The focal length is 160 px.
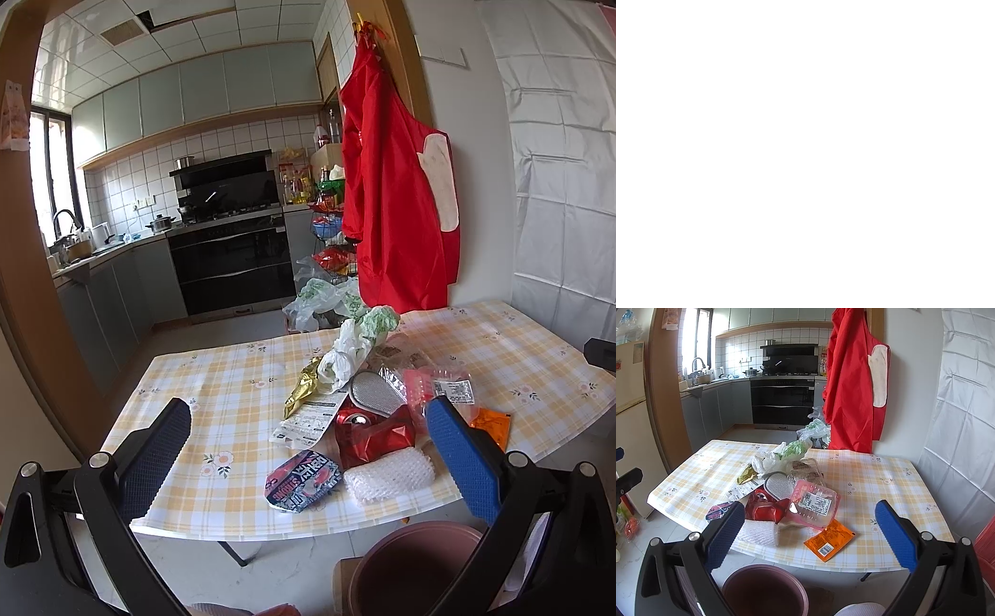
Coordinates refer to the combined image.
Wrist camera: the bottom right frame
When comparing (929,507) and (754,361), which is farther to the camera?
(754,361)

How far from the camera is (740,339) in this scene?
2.083m

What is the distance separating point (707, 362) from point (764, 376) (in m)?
1.335

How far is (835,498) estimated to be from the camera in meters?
0.441

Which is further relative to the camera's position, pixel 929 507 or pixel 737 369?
pixel 737 369

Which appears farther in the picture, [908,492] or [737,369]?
[737,369]

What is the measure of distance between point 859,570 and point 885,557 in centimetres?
8.5

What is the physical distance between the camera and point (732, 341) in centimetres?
211.5

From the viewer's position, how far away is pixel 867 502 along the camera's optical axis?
52.5 centimetres

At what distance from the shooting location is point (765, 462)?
468mm

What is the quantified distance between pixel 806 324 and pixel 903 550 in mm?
2682

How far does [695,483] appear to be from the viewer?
1.873 feet

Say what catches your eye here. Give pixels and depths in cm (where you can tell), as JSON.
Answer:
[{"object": "orange sachet", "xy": [828, 539], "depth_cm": 40.2}, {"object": "brown bin", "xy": [765, 597]}]

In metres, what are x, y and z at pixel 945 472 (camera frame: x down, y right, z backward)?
(0.063, 0.718, -0.606)

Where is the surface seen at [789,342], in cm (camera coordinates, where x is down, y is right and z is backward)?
(-191.6, -27.2, -208.4)

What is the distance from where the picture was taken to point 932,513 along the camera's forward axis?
44.8 centimetres

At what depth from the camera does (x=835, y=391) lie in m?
0.682

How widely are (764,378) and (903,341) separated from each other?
1891 mm
